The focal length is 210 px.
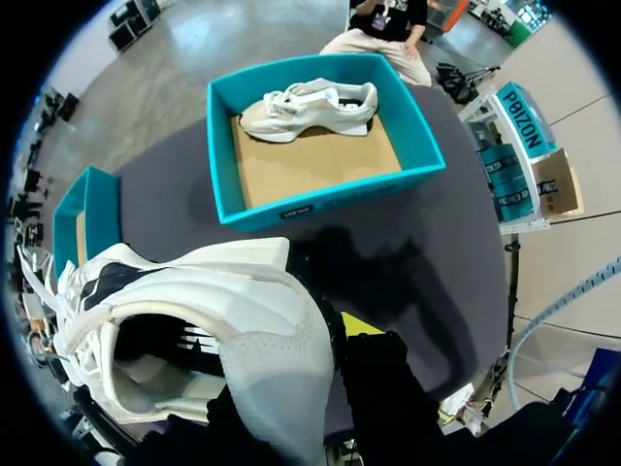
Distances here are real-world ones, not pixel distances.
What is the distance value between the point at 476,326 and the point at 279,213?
603mm

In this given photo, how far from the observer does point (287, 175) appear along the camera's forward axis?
1.322ft

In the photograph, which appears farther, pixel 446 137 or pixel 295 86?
pixel 446 137

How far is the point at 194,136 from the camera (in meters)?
0.391

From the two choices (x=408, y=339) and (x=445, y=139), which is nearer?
(x=408, y=339)

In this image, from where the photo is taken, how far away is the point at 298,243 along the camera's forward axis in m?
0.401

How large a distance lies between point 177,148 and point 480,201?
0.839 metres

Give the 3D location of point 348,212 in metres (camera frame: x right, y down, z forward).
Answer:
(0.051, -0.054, 0.414)

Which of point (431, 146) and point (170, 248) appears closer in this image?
point (431, 146)

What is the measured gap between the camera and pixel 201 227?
384mm

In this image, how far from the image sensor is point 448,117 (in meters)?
0.465

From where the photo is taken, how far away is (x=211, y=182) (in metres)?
0.392

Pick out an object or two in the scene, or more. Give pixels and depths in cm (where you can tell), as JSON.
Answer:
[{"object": "shoebox", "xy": [330, 192], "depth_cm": 27.3}, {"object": "sneaker", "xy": [224, 302]}]

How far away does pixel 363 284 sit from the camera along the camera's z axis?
407mm

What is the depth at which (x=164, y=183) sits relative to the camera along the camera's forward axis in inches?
14.91

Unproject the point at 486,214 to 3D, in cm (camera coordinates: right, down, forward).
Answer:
(47.4, -7.2, 45.3)

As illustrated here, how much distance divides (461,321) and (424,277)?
0.638ft

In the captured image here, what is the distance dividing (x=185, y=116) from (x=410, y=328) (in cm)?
176.1
